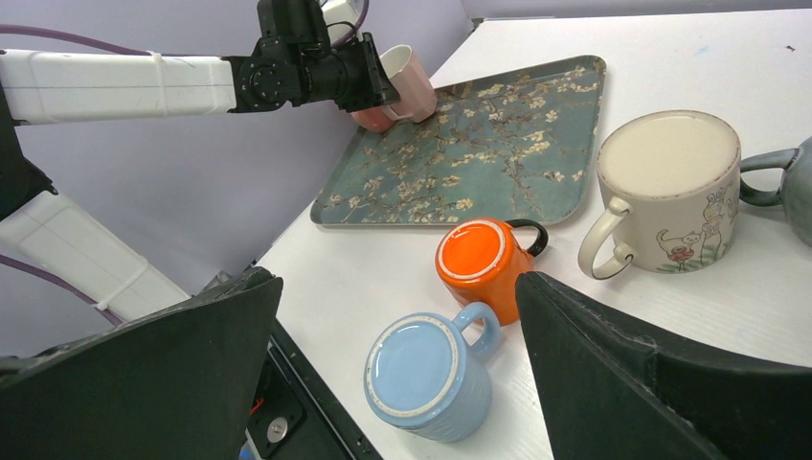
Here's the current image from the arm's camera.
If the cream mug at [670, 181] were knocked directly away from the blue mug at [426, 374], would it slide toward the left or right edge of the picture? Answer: right
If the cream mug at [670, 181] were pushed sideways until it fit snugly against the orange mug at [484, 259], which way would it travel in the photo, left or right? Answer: left
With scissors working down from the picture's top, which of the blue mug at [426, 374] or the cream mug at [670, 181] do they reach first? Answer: the cream mug
